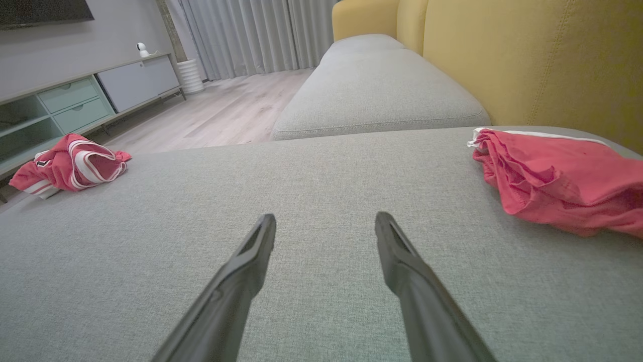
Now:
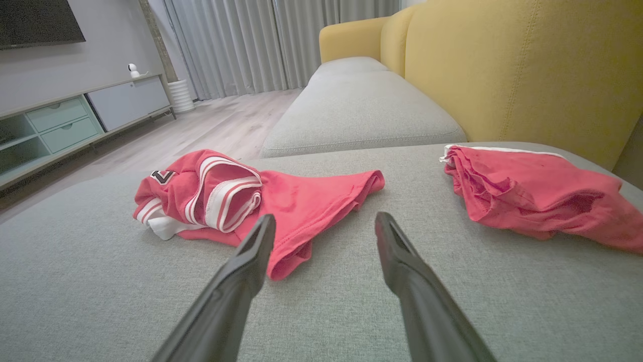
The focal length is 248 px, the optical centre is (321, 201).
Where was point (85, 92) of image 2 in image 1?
[95, 72]
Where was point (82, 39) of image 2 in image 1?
[90, 17]
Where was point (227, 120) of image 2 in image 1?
[237, 102]
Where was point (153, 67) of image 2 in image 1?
[162, 46]
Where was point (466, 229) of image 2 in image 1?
[498, 222]
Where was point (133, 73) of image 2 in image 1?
[142, 53]
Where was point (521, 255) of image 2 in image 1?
[561, 253]
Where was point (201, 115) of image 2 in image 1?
[211, 96]
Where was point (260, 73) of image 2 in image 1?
[271, 52]
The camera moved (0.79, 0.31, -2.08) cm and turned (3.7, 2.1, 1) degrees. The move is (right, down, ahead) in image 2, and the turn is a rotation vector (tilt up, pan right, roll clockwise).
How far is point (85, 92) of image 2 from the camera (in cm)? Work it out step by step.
Same point in image 1: (95, 72)
Lens distortion: too large to triangulate
Depth ≈ 182.6 cm
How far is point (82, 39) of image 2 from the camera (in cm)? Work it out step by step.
Same point in image 1: (90, 17)
Lens distortion: too large to triangulate
Depth ≈ 203.0 cm
